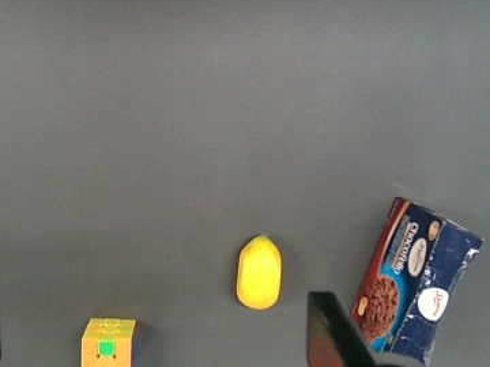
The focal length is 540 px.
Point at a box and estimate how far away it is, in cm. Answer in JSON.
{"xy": [423, 253], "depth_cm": 52.7}
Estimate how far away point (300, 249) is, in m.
0.61
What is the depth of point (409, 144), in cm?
59.2
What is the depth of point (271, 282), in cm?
56.9
